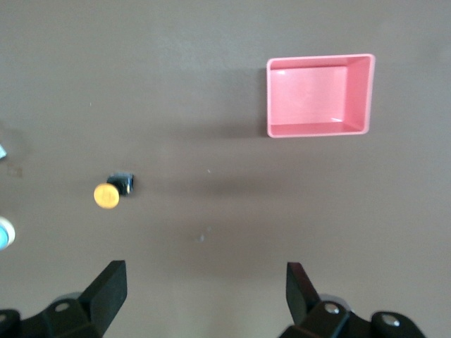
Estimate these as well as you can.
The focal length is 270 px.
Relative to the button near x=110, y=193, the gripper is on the right.
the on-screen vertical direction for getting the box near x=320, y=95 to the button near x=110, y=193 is down
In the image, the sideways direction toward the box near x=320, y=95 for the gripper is right.
